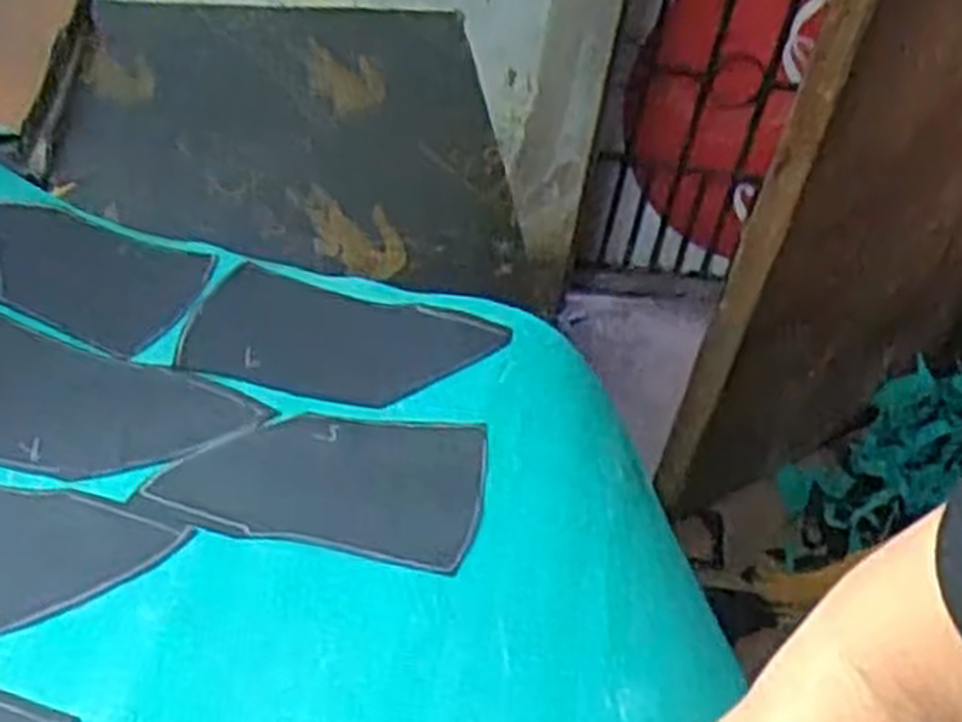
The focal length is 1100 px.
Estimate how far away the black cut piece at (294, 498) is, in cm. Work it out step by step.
Opposite edges: (144, 487), (482, 511)
True size ≈ 17.0 cm
Size in pixels = √((482 − 144)² + (511 − 487)²) = 339 px
Depth = focal length × true size ÷ size in pixels = 1100 × 17.0 ÷ 339 = 55.2 cm
